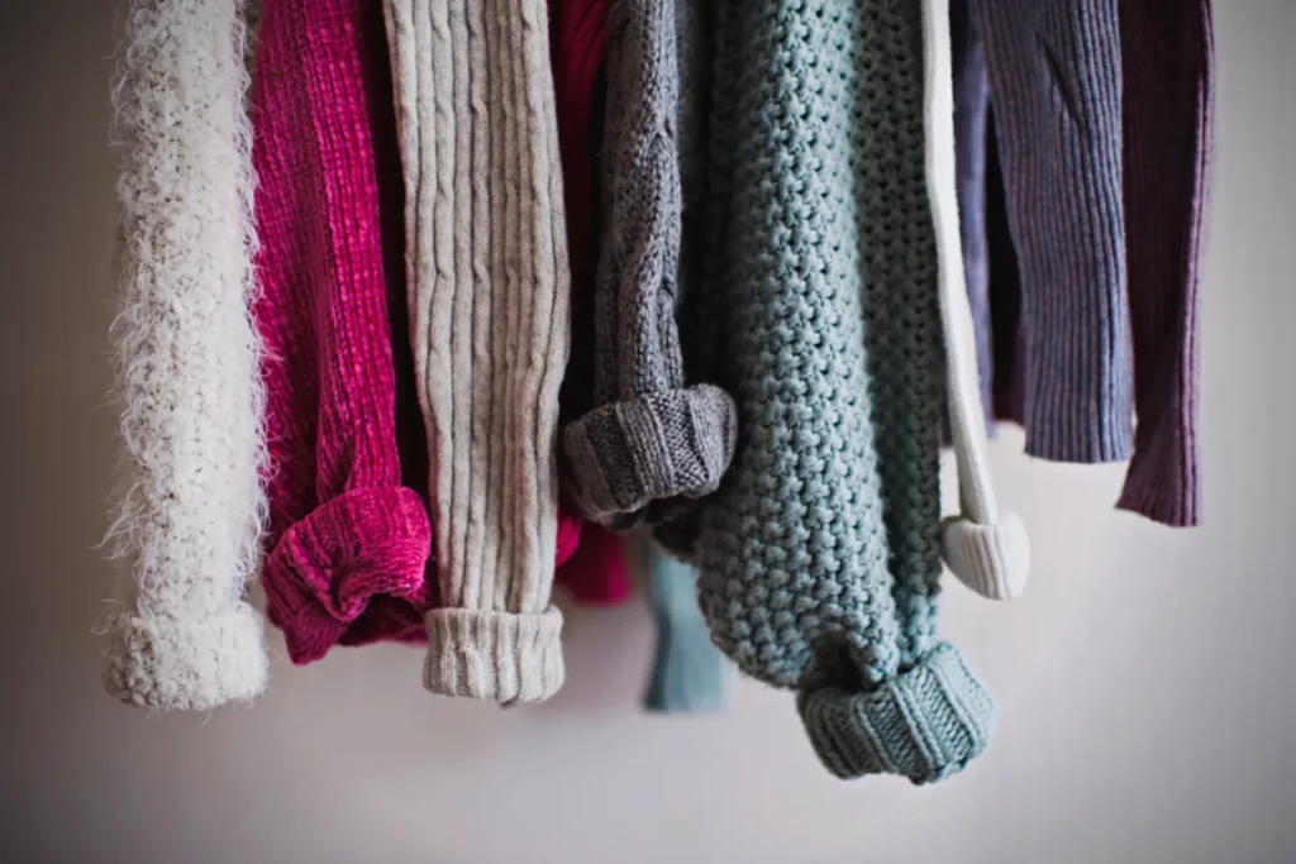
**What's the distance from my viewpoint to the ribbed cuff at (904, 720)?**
53.9 cm.

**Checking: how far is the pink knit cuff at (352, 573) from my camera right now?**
51.9 cm.

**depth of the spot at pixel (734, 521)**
55.0 cm.

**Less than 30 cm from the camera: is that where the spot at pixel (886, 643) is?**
No.

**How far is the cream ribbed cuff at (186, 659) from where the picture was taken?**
49.9 cm.

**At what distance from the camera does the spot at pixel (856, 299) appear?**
55.1 cm.

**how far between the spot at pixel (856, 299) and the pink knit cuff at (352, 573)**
33.9 cm.

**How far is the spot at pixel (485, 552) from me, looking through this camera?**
54.2 cm.

